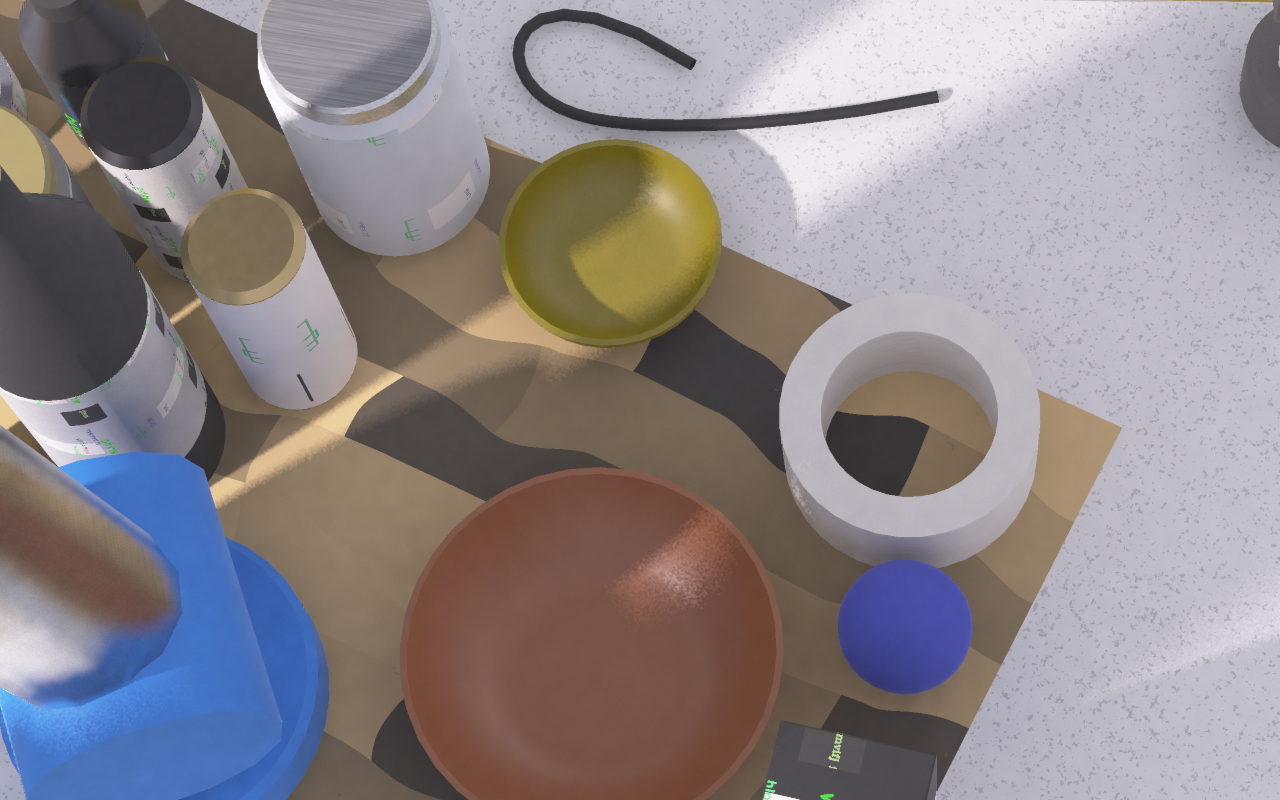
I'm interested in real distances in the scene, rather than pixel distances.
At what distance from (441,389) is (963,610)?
26.5cm

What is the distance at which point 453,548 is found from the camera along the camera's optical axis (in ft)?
4.417

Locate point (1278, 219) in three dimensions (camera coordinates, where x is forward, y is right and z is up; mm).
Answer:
(1404, 288, 82)

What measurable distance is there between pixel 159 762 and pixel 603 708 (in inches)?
7.94

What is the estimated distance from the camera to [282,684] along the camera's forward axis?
52.40 inches

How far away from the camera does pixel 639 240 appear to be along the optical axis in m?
1.423

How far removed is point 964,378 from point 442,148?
0.251 metres

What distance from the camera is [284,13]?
4.312 ft

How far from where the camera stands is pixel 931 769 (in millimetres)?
1172

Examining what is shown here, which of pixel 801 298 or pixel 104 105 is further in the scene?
pixel 801 298

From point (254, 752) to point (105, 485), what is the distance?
0.129m

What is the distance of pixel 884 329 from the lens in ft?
4.429

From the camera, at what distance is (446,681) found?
4.403 ft

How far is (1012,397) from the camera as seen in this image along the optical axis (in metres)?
1.334

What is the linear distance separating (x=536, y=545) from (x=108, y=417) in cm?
19.8

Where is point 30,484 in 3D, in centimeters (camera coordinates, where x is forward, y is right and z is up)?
(109.8, -21.5, -3.0)

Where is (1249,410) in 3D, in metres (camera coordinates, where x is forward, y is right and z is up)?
(1.373, 0.269, -0.005)

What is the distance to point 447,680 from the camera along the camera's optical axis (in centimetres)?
134.3

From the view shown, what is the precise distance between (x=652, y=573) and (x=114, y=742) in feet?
0.871

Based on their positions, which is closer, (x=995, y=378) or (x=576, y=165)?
(x=995, y=378)
